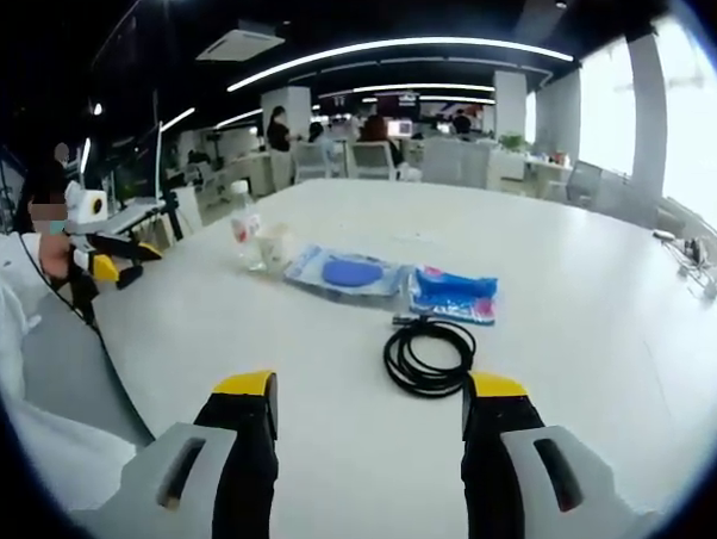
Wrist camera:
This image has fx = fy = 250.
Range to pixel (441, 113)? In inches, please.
Around 191.3 inches
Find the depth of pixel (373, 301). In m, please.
Around 0.379 meters
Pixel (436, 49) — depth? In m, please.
Around 3.266 meters
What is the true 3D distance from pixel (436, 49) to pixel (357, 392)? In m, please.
Around 5.472 meters
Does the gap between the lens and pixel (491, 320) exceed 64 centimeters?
Nope
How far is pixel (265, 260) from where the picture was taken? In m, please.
Around 0.447 meters
